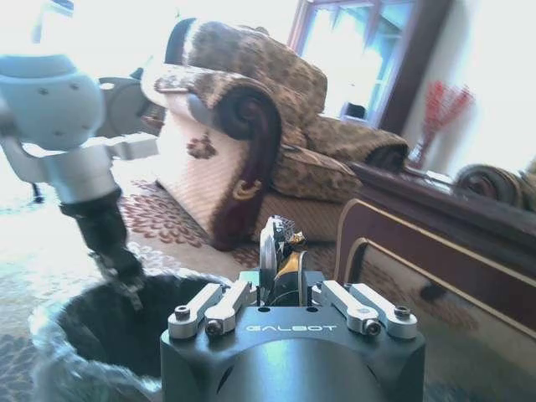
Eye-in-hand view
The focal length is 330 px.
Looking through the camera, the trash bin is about 34.9 cm away.
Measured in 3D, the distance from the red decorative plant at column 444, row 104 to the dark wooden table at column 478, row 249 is 249.7 cm.
